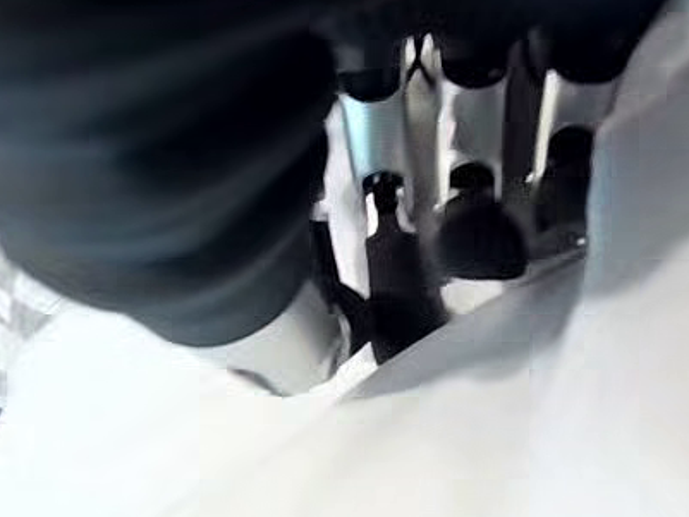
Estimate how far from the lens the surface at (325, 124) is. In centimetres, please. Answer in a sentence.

The camera is separated from the surface at (325, 124) by 7.3 cm.

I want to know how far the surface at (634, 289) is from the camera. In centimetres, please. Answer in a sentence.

The surface at (634, 289) sits 9.8 cm from the camera.

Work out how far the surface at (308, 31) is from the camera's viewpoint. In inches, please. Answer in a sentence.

The camera is separated from the surface at (308, 31) by 2.4 in.

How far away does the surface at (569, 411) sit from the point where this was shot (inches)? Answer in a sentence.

From the lens, the surface at (569, 411) is about 3.8 in away.

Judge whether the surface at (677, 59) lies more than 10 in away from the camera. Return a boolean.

False

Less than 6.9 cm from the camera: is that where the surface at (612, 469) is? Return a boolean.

False

